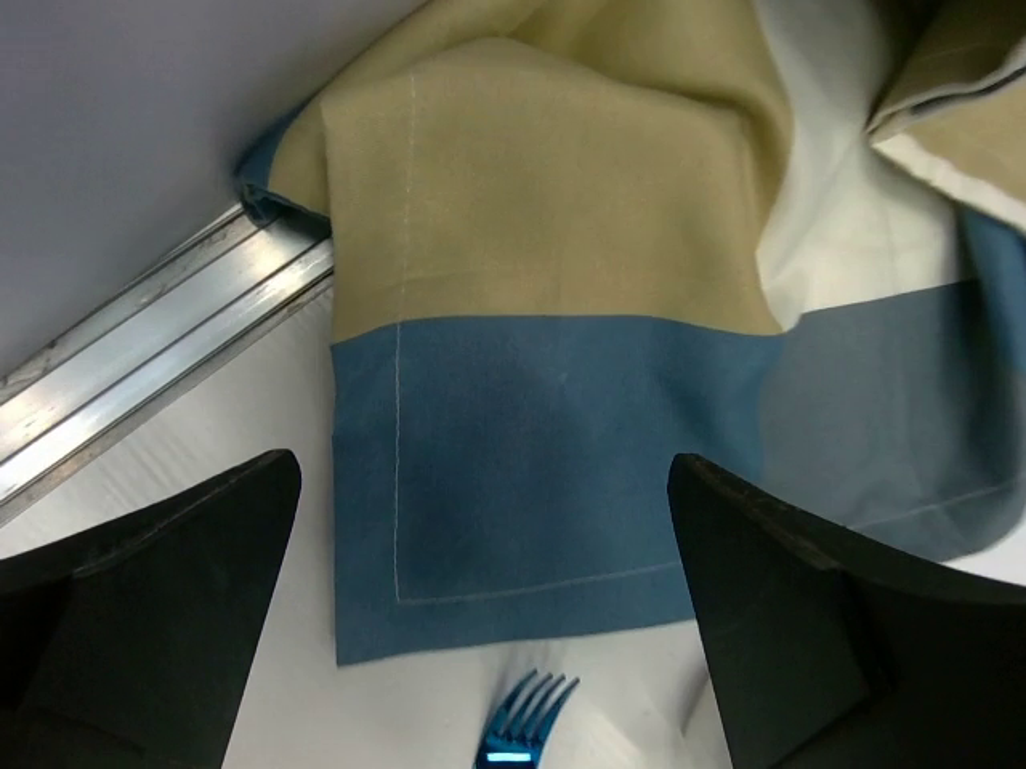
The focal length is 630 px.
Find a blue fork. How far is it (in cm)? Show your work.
Location: (518, 729)
Opposite edges: (497, 709), (548, 734)
Span in the image = √((548 - 497)² + (734 - 709)²) = 57 px
Actual span ≈ 2.1 cm
Depth = focal length × actual span / span in the image = 630 × 2.1 / 57 = 23.2 cm
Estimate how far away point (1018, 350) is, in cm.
25.0
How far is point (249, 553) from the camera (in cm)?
12.3
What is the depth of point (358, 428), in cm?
19.5
